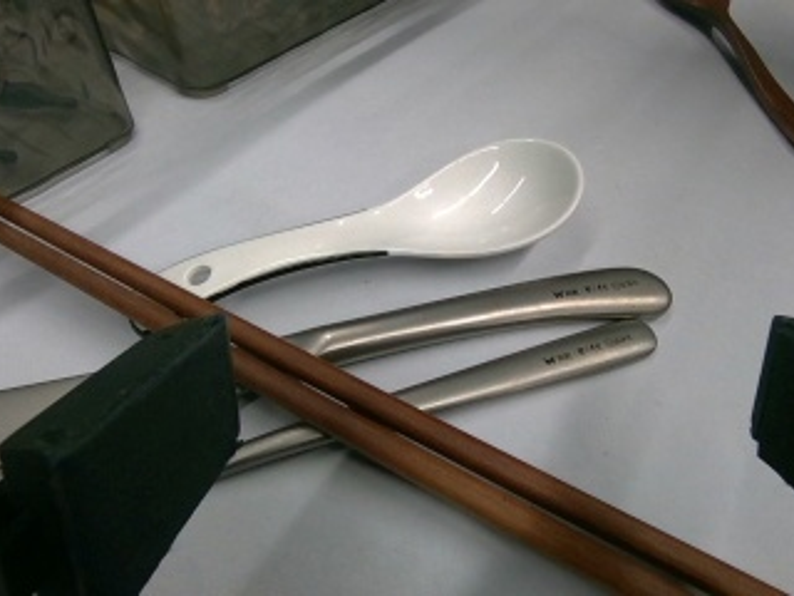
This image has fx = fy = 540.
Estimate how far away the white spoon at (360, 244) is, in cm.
15.8
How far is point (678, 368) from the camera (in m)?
0.15
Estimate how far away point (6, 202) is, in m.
0.14
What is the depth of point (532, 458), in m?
0.13
